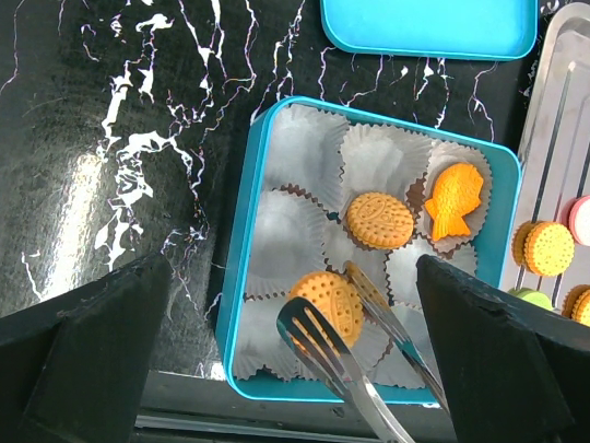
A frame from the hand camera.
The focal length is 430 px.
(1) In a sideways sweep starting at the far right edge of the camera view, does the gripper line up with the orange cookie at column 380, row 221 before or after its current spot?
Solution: Before
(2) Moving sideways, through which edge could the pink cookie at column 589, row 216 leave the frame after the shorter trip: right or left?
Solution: Right
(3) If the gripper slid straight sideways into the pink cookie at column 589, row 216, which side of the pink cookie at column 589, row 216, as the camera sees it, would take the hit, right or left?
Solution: Left
